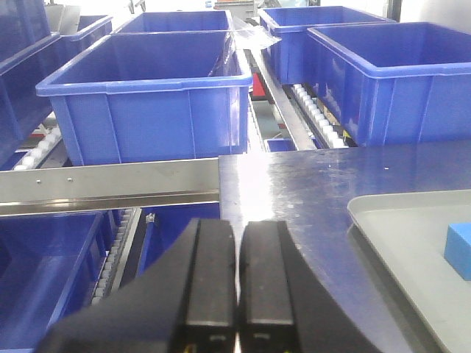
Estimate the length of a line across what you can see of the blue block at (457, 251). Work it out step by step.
True size ≈ 4.2 cm
Edges: (457, 223), (457, 272)
Size in the image = 272 − 223 = 49 px
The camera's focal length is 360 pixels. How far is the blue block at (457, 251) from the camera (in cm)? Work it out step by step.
Depth = focal length × true size ÷ size in the image = 360 × 4.2 ÷ 49 = 30.9 cm
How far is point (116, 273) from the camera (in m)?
1.255
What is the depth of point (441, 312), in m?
0.283
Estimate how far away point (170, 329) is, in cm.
6.3
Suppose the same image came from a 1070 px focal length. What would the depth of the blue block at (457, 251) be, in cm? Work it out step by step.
Depth = focal length × true size ÷ size in the image = 1070 × 4.2 ÷ 49 = 91.7 cm
